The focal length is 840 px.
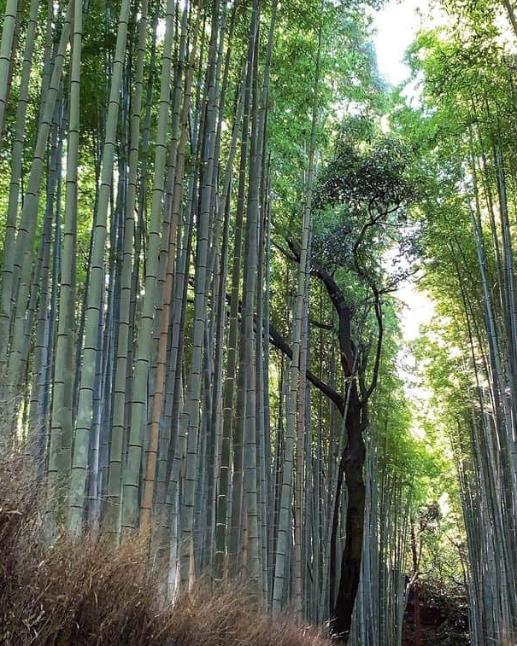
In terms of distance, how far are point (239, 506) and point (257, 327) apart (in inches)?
66.1

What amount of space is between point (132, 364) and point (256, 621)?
74.7 inches

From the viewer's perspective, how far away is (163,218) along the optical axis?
168 inches

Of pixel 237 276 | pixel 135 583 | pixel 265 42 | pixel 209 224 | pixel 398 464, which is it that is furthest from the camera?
pixel 398 464

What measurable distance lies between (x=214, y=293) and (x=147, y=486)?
2333mm

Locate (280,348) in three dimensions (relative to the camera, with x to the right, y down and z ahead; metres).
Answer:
(0.27, 0.30, 10.06)

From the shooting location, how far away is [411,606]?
83.2 feet

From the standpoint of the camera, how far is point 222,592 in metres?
4.13

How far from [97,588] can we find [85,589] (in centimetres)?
7

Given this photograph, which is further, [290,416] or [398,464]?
[398,464]

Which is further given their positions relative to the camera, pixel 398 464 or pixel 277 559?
pixel 398 464

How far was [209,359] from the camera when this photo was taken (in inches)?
253

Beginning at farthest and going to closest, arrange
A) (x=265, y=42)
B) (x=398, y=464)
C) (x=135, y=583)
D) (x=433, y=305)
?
(x=398, y=464)
(x=433, y=305)
(x=265, y=42)
(x=135, y=583)

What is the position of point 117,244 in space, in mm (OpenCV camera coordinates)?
(-1020, -570, 6127)

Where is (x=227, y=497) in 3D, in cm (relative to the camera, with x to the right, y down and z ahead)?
(-23, 131, 633)

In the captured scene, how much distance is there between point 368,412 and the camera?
1299 cm

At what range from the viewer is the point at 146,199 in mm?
6466

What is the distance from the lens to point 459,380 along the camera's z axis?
516 inches

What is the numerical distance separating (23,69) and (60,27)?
710 millimetres

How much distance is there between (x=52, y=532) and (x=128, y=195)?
2.03 m

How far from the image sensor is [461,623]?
24.6 metres

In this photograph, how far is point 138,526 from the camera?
12.2ft

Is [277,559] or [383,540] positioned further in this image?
[383,540]
